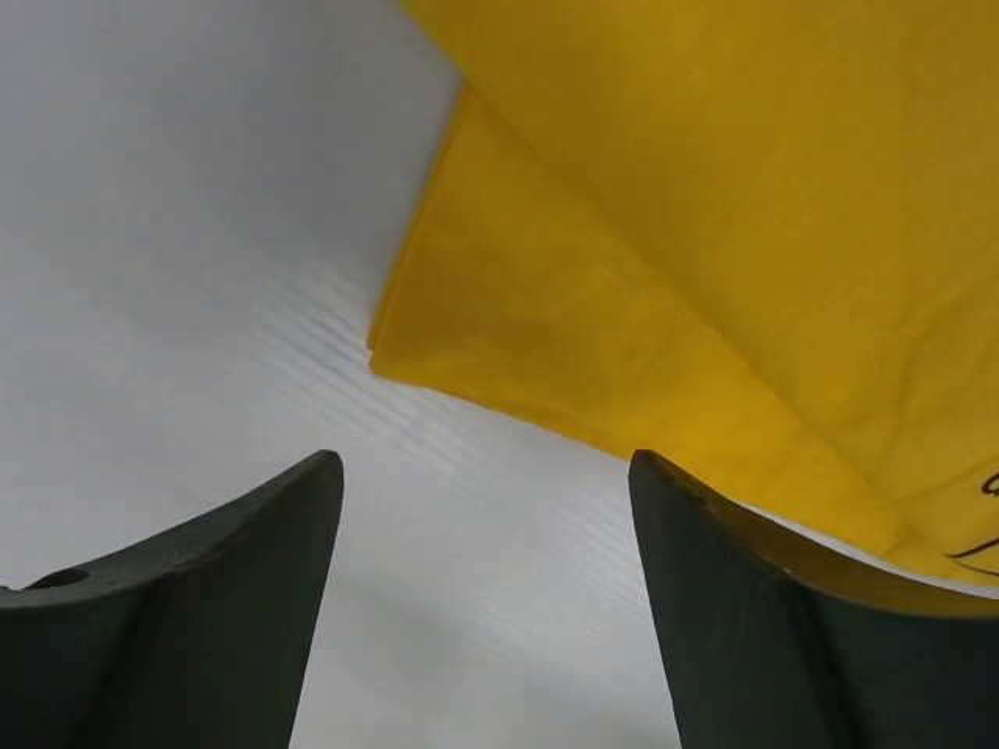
### how far away is the yellow cloth near x=703, y=242 from the camera in this shot
Report lengths in mm. Roughly is fine.
140 millimetres

### how much to nudge the hand left or right for the yellow cloth near x=703, y=242
Report lengths in mm. Roughly is fine.
right by 51 millimetres

